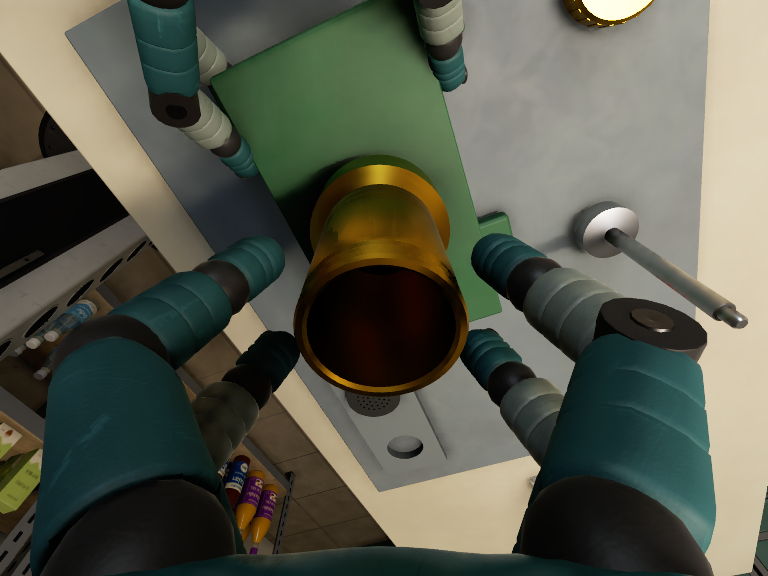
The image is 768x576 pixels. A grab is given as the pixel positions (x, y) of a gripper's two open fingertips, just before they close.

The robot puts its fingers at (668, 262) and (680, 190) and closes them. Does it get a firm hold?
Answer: No

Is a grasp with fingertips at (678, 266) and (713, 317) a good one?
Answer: Yes

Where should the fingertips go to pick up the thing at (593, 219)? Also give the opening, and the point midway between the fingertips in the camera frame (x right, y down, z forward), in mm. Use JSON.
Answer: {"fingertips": [[672, 314], [723, 270]], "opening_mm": 35, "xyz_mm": [184, 3, 217]}

